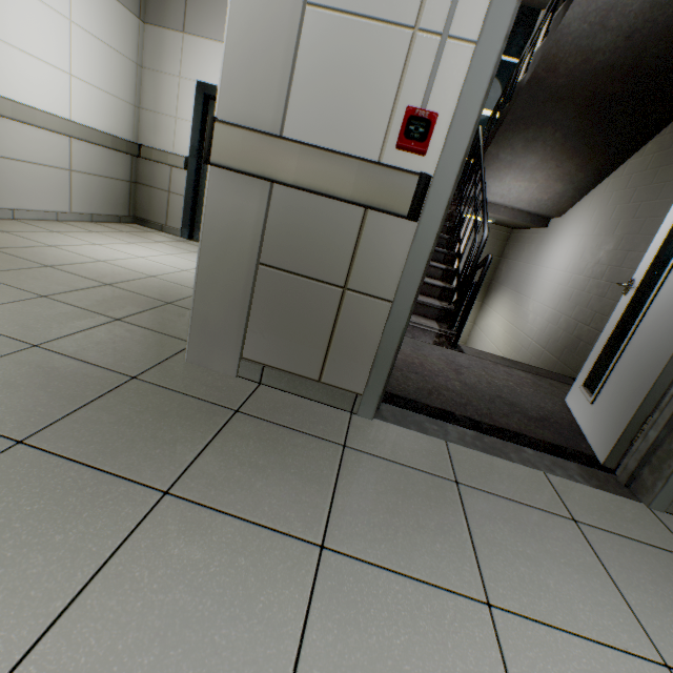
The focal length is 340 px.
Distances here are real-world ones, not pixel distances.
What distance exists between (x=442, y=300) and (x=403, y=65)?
2.72m

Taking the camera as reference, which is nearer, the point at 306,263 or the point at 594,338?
the point at 306,263

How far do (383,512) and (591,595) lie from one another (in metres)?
0.70

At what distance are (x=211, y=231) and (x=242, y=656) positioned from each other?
4.88 feet

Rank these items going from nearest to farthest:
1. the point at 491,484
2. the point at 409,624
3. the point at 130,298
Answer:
the point at 409,624 < the point at 491,484 < the point at 130,298

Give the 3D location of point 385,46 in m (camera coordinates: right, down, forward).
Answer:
(0.19, -1.10, 1.28)

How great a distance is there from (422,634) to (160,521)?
2.47 ft

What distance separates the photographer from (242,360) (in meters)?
1.75

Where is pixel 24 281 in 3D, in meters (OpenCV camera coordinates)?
(-2.04, -0.36, 2.21)

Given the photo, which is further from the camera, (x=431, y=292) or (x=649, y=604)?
(x=431, y=292)

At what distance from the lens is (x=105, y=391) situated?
4.57ft

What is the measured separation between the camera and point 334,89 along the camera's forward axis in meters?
1.34

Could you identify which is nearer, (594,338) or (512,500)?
(512,500)

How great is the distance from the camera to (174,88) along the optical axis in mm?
4660

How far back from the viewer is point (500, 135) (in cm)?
409

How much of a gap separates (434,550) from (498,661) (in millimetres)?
291

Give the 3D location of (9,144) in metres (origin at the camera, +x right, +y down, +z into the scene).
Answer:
(-3.30, -1.94, 3.40)

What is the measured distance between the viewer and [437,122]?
4.34 ft

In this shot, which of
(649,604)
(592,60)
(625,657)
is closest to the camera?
(625,657)

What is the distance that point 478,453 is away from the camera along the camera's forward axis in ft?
5.54

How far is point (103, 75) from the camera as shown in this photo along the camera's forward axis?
4.14m

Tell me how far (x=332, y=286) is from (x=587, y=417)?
1.99 metres

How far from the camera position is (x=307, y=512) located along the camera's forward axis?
1096mm
